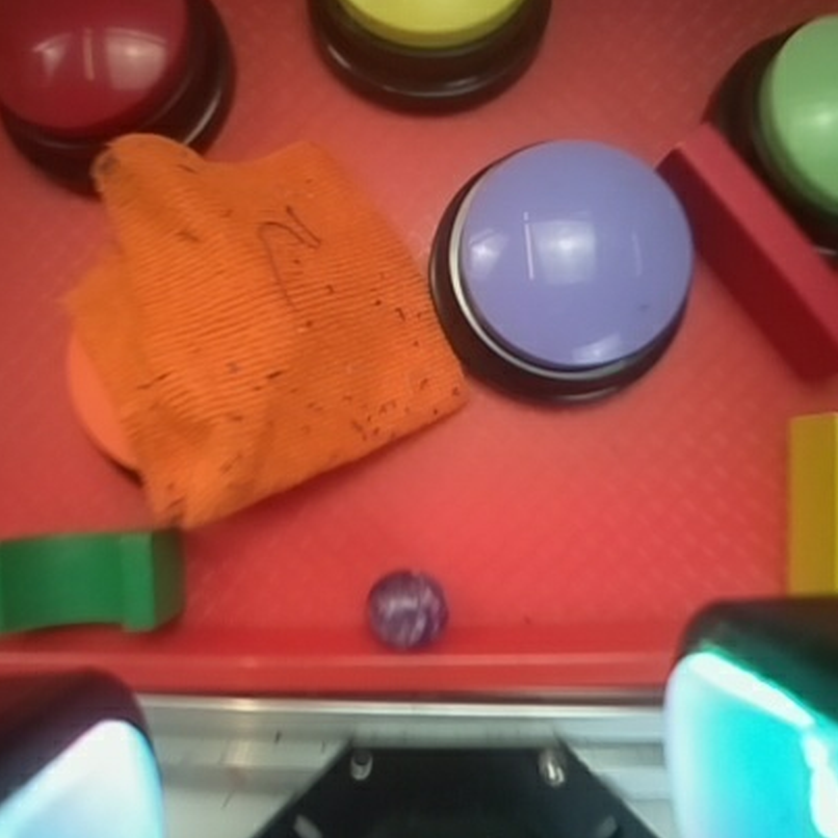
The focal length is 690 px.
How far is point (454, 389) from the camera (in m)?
0.23
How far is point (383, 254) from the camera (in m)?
0.22
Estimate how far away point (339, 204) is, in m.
0.22
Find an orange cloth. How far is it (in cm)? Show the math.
Location: (256, 323)
Edge pixels: (181, 147), (321, 471)
Apparent size = sqrt((321 - 181)**2 + (471 - 147)**2) = 353 px
True size ~ 10.1 cm
Depth = focal length * true size / apparent size = 690 * 10.1 / 353 = 19.7 cm
